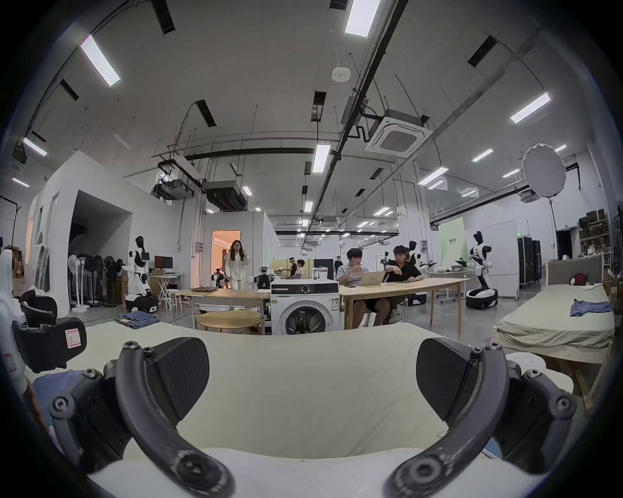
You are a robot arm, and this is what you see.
From the camera, how far is the spot at pixel 404,223?
Answer: Its depth is about 642 centimeters.
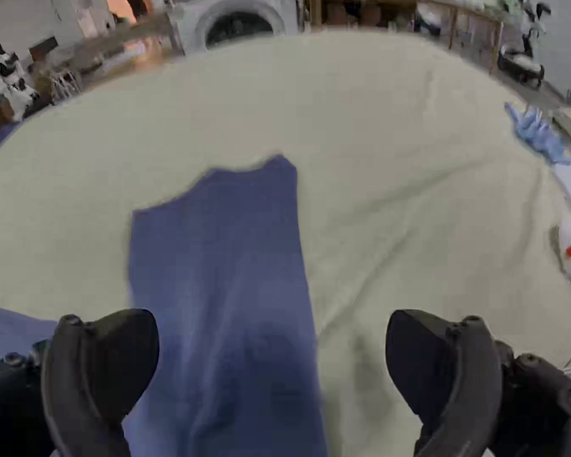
From the camera, how far is the spot at pixel 131,208?
Answer: Its depth is about 21 centimeters.
